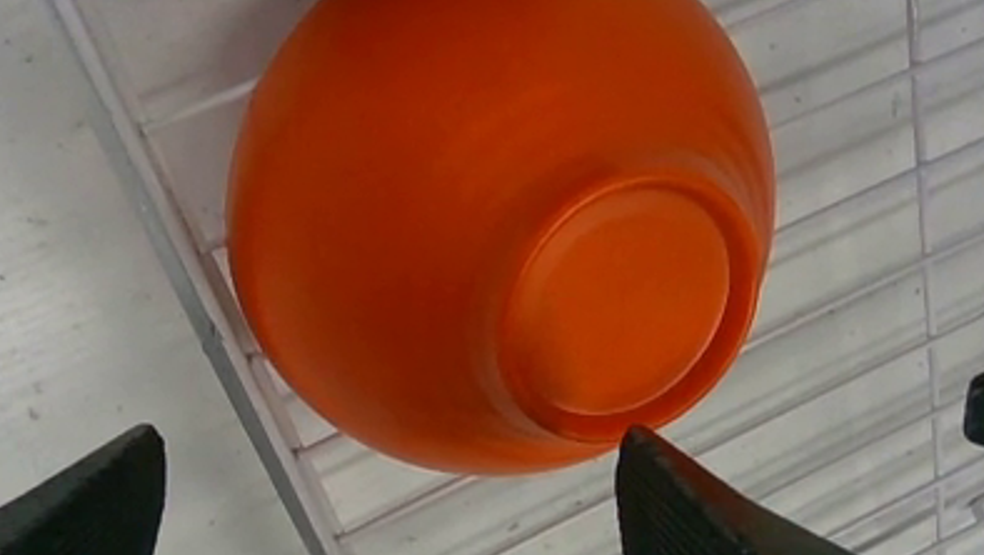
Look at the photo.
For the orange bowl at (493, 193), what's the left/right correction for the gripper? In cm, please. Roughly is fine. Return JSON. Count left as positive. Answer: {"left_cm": -2}
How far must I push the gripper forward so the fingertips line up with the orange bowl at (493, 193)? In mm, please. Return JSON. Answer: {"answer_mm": 33}
